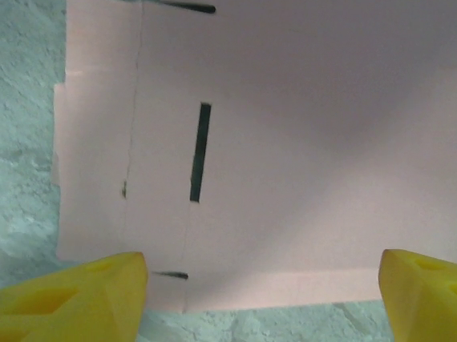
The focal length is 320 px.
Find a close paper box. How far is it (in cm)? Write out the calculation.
Position in the image: (343, 157)
Opposite edges: (259, 307), (297, 31)
Apparent span = sqrt((297 - 259)^2 + (307 - 31)^2) = 279 px
Real span: about 16.4 cm
Depth = focal length * real span / apparent span = 320 * 16.4 / 279 = 18.8 cm
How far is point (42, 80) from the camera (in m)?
0.144
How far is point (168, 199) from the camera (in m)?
0.165
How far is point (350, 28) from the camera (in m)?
0.178
